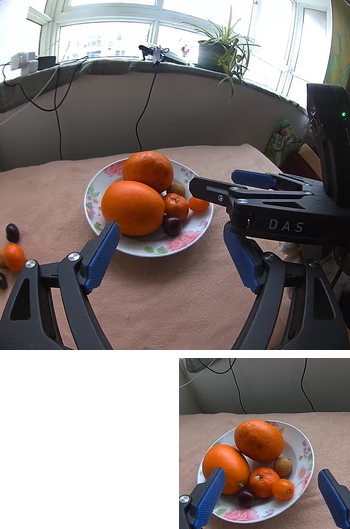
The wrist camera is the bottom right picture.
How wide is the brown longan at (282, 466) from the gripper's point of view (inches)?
About 1.0 inches.
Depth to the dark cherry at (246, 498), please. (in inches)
About 6.4 inches.
